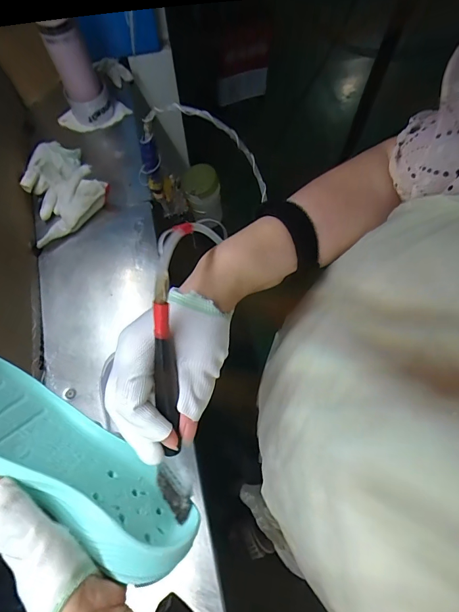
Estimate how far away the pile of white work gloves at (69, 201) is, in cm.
69.9
